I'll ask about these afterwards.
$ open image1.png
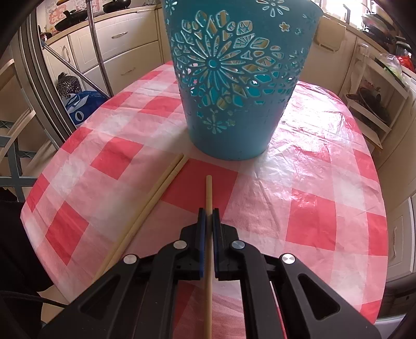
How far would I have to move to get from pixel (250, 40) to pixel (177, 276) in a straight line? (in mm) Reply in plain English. Pixel (250, 40) and pixel (177, 276) sit about 130mm from each other.
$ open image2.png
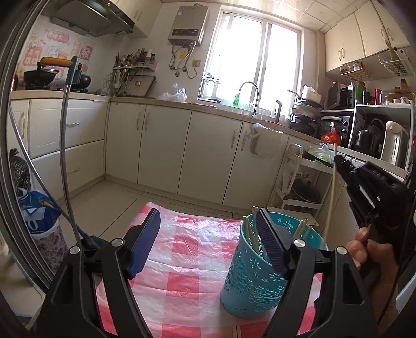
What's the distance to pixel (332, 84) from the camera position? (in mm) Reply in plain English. From the lens, pixel (332, 84) is about 1269mm away.
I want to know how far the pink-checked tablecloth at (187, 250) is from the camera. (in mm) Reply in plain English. The distance between the lens and the pink-checked tablecloth at (187, 250) is 321mm.
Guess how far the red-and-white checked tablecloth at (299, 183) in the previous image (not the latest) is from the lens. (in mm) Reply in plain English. The distance between the lens and the red-and-white checked tablecloth at (299, 183) in the previous image (not the latest) is 148mm.
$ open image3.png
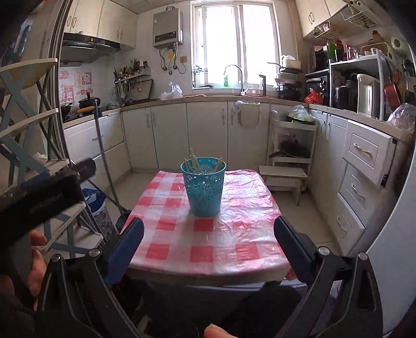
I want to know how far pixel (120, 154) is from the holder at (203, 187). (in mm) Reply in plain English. The 3D distance between pixel (120, 154) and the holder at (203, 187) comes to 1489mm.
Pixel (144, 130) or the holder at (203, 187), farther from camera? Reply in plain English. Measured from the camera, the farther of pixel (144, 130) and the holder at (203, 187) is pixel (144, 130).
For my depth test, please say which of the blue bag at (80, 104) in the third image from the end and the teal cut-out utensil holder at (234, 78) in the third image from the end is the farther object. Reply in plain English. Between the blue bag at (80, 104) in the third image from the end and the teal cut-out utensil holder at (234, 78) in the third image from the end, the object deeper in the scene is the blue bag.
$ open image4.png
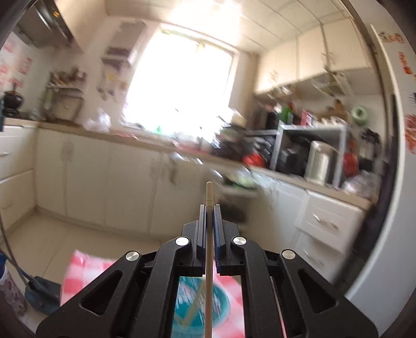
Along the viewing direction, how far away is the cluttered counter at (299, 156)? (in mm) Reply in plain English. Seen from the camera, the cluttered counter at (299, 156) lies at a depth of 1135mm.
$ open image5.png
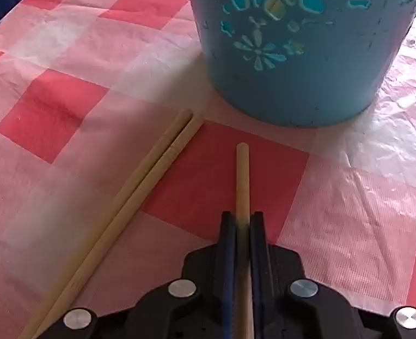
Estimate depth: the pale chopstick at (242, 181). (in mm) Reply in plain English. From the viewpoint of this photo, the pale chopstick at (242, 181) is 141mm away.
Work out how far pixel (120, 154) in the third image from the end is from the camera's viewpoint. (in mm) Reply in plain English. The distance between the lens and pixel (120, 154) in the third image from the end is 1560mm.
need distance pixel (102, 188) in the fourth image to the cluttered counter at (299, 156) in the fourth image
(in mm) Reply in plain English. As the crow flies, pixel (102, 188) in the fourth image to the cluttered counter at (299, 156) in the fourth image is 1539mm.
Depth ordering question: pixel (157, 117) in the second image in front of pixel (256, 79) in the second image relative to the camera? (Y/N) Y
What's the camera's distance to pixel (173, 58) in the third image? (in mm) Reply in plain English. Judging by eye, pixel (173, 58) in the third image is 1574mm from the camera.
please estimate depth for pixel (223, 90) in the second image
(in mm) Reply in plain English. The camera sees pixel (223, 90) in the second image at a depth of 1614mm.
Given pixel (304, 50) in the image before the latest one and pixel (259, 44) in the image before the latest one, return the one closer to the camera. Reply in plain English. Of pixel (304, 50) in the image before the latest one and pixel (259, 44) in the image before the latest one, the shallower in depth is pixel (304, 50) in the image before the latest one.
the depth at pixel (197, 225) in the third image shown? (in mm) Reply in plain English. Pixel (197, 225) in the third image shown sits 472mm from the camera.
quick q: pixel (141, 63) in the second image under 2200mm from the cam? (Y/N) Y
